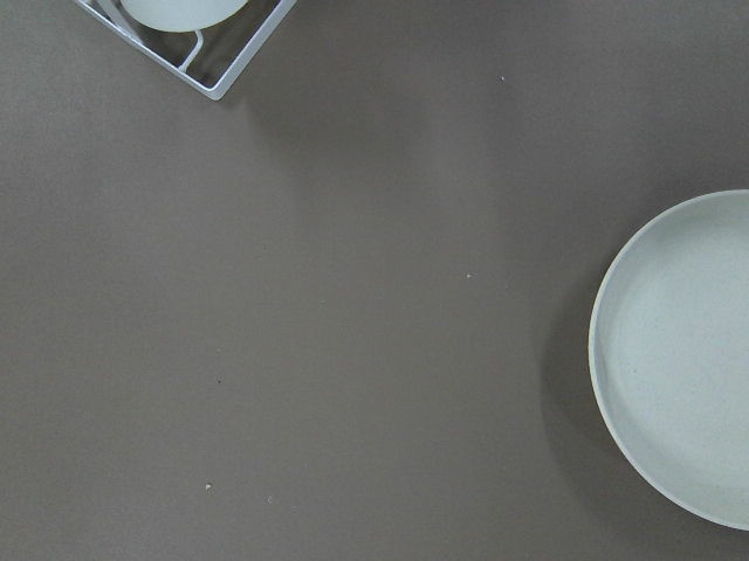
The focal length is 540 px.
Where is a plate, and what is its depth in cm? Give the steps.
Location: (670, 321)
Endpoints: (668, 209), (668, 497)
Size in pixels = 497 - 209 = 288 px
Physical size ~ 17.2 cm
Distance = focal length * physical size / size in pixels = 540 * 17.2 / 288 = 32.2 cm
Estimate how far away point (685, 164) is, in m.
0.354
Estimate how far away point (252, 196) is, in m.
0.347
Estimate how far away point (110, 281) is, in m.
0.340
